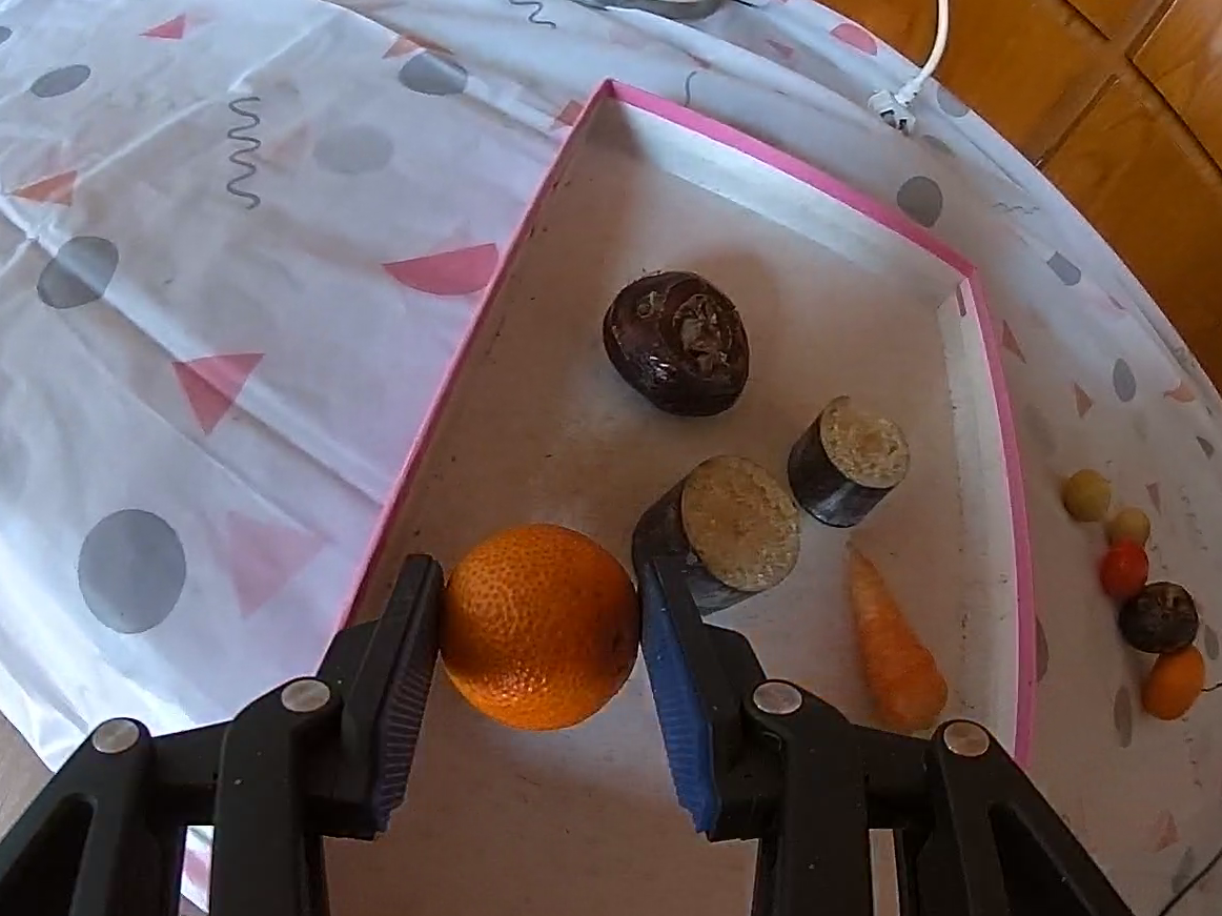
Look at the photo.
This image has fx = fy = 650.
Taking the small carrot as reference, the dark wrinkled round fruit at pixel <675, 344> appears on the left side in the photo.
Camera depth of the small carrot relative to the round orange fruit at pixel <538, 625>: farther.
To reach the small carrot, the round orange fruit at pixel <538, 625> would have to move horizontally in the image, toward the right.
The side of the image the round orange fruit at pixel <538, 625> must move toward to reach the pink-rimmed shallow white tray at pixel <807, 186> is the right.
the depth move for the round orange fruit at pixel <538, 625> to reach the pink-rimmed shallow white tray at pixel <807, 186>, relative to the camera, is farther
